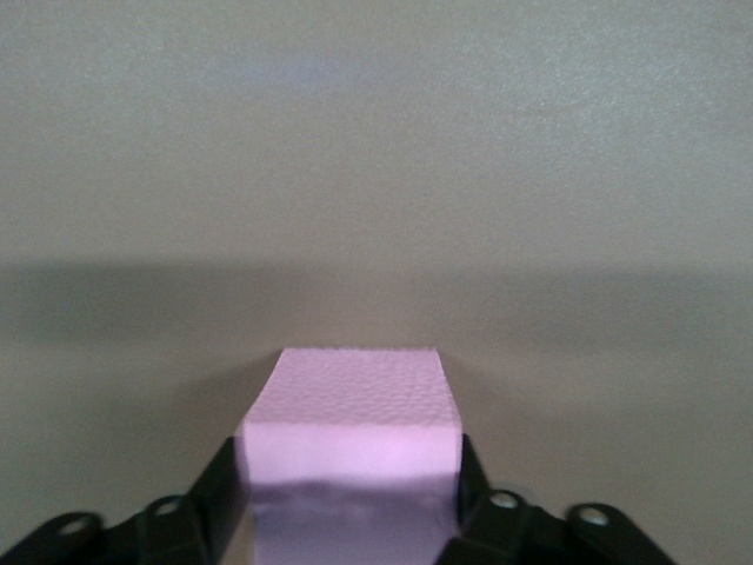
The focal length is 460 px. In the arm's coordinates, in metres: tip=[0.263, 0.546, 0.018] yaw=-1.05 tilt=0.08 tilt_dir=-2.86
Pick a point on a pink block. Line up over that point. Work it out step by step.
Pink block: pixel (348, 436)
Spot straight below the gripper: (349, 450)
Gap right in the image: about 0.003 m
Gap up in the image: about 0.025 m
Image right, in the arm's axes = (cos(yaw), sin(yaw)) = (cos(-1.05), sin(-1.05)) = (0.498, -0.867)
Image up, in the arm's axes = (-sin(yaw), cos(yaw)) = (0.867, 0.498)
Move = gap right * image right + gap up * image up = 0.003 * (0.498, -0.867) + 0.025 * (0.867, 0.498) = (0.023, 0.010) m
Target = tip + move = (0.263, 0.546) + (0.023, 0.010) = (0.286, 0.556) m
Distance to move = sqrt(0.023^2 + 0.010^2) = 0.025 m
Already lined up (within 0.02 m)? 0.025 >= 0.02, so no
